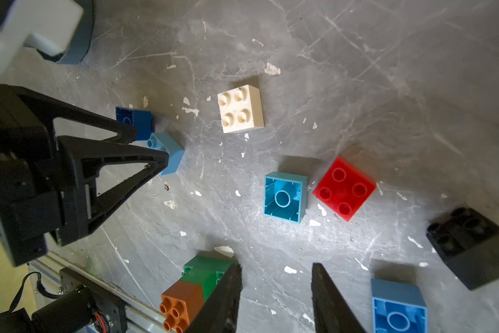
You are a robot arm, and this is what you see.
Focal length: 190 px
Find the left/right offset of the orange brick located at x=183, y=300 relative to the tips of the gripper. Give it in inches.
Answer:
For the orange brick located at x=183, y=300: 3.1 inches to the left.
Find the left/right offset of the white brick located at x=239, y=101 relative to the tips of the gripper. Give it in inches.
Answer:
For the white brick located at x=239, y=101: 1.1 inches to the left.
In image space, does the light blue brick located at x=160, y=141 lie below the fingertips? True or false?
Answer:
False.
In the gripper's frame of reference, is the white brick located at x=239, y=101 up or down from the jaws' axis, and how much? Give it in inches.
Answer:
The gripper's vertical error to the white brick located at x=239, y=101, expressed in its own frame, is 2.5 inches up.
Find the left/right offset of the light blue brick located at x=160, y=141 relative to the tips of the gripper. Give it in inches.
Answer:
For the light blue brick located at x=160, y=141: 4.8 inches to the left.
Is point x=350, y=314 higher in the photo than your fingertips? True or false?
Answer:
False.
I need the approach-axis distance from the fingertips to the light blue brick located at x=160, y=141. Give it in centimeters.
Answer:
Looks like 12.8 centimeters.
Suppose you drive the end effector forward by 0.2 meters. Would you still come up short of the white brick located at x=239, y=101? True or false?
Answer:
false
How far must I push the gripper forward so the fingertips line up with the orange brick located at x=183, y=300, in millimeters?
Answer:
35 millimeters forward.
